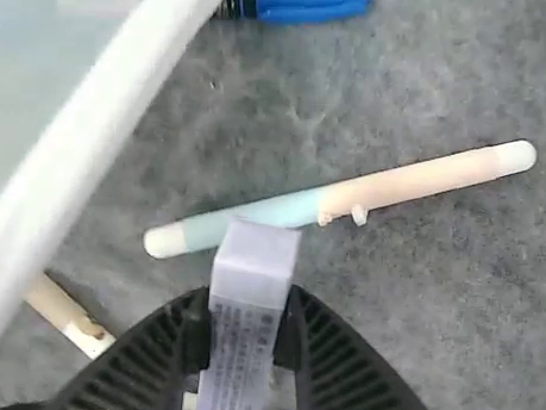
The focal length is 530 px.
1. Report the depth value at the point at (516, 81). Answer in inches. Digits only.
7.9
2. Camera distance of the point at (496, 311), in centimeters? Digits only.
20.0
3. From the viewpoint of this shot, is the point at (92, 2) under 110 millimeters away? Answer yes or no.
no
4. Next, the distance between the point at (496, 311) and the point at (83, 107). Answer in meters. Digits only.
0.160
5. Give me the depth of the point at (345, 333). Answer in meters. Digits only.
0.115
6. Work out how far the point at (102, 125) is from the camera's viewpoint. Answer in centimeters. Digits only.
13.8
